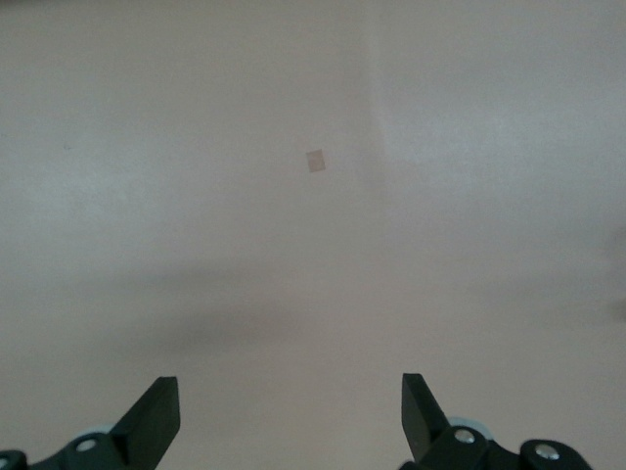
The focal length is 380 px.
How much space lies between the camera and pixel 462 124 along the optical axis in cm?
54.0

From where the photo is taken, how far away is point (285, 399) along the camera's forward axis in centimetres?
58.8

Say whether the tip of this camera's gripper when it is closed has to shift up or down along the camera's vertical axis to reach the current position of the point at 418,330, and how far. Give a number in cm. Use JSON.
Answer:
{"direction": "down", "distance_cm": 7.6}

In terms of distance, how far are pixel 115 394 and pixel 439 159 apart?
24.12 inches

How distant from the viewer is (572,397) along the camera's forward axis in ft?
1.901

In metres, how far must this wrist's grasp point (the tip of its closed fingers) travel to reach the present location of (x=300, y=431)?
0.492

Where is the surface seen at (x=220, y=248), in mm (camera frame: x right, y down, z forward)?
(-142, 13, 566)

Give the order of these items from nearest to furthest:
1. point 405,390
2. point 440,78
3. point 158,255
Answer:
point 405,390 < point 440,78 < point 158,255

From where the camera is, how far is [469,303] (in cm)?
56.7

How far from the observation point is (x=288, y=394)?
1.928 feet

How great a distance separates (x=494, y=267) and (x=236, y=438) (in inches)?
18.83

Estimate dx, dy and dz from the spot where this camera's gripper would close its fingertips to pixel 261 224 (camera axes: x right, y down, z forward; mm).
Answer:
(-70, -84, 397)

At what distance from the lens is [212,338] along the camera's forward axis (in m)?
0.580

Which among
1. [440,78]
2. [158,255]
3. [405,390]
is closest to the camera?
[405,390]

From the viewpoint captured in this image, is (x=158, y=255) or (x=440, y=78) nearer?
(x=440, y=78)

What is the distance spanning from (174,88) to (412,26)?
348mm

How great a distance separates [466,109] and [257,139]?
30.1 centimetres

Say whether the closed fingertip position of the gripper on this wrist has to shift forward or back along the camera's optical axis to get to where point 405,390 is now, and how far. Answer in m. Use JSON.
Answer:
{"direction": "back", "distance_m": 0.021}

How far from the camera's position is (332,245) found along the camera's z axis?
0.562 metres

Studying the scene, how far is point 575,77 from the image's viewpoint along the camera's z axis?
0.530 metres

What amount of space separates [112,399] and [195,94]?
19.11 inches

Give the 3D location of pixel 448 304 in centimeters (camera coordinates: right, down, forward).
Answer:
(19.9, 9.7, 56.8)

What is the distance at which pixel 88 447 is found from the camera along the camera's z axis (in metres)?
0.101

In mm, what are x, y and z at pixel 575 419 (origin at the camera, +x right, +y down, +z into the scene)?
(403, 279, 583)

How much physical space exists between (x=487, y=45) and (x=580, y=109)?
16.1 cm

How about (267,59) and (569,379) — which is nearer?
(267,59)
